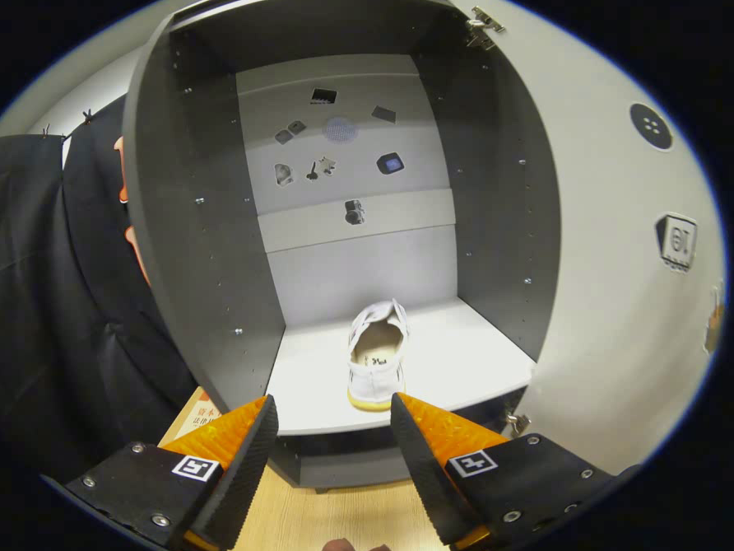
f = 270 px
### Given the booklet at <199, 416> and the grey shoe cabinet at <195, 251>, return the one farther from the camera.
the booklet

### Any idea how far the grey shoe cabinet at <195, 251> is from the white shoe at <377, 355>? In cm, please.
~21.5 cm

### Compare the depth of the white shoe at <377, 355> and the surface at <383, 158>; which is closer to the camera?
the white shoe at <377, 355>

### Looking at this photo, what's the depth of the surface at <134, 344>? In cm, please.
~60.3 cm

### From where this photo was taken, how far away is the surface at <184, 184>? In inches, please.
~7.3 in

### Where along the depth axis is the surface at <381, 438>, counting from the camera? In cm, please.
~37.3 cm

